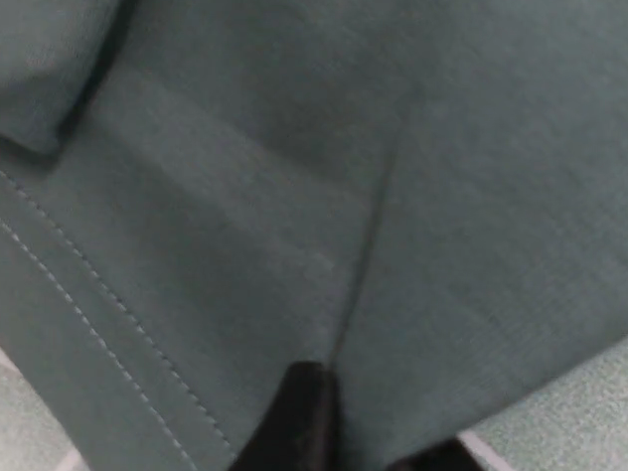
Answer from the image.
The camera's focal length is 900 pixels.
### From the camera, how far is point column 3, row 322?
Depth: 15.8 cm.

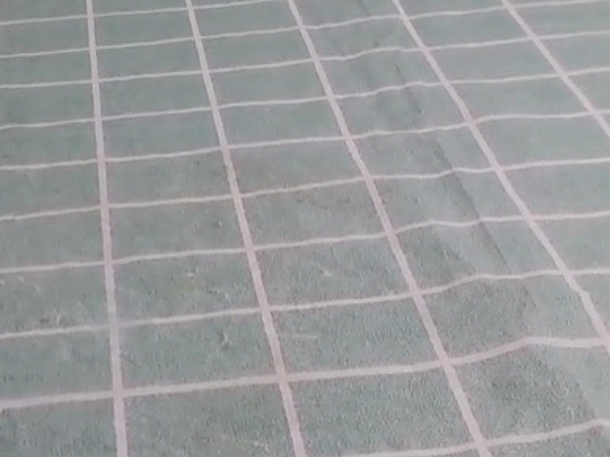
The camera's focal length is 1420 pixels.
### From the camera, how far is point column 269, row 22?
Depth: 70.2 cm.

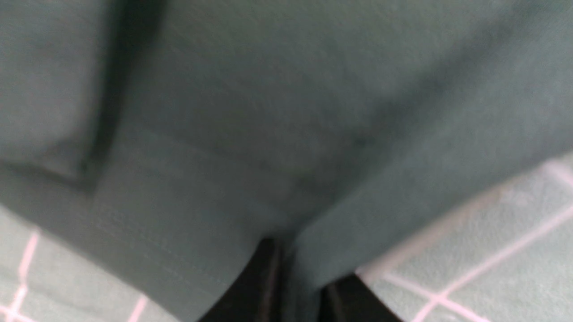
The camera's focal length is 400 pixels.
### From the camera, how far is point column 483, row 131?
Depth: 9.1 cm.

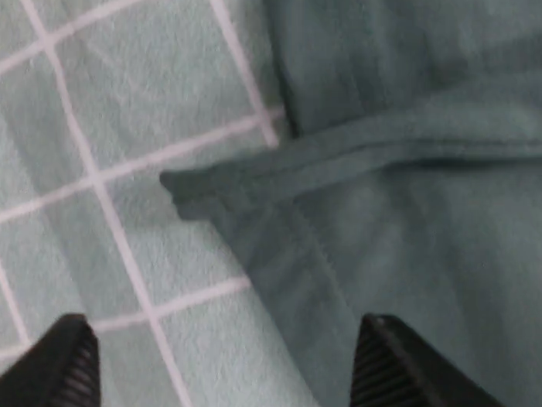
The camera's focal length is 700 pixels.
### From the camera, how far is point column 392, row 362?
Depth: 9.9 cm.

